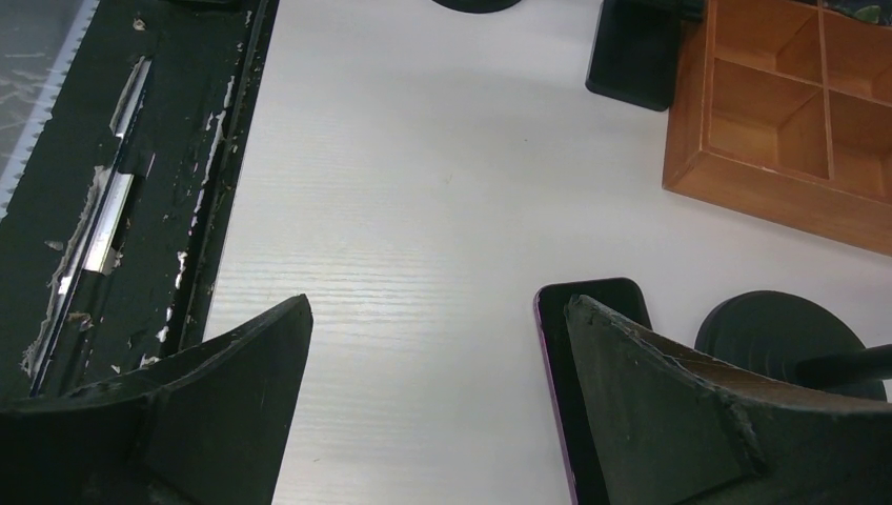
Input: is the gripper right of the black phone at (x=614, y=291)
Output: no
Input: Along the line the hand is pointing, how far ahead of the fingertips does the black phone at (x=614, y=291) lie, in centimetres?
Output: 8.3
